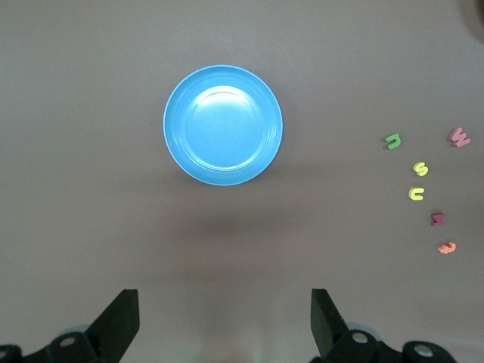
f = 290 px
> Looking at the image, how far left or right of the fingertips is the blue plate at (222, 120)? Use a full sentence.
Lining my fingers up with the blue plate at (222, 120) takes a sideways move of 1.1 in left.
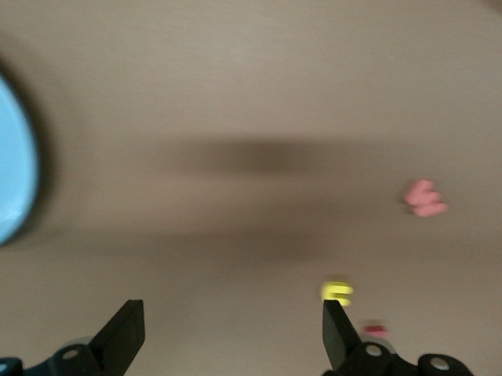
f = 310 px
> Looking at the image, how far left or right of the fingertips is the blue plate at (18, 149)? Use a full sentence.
Lining my fingers up with the blue plate at (18, 149) takes a sideways move of 7.1 in left.
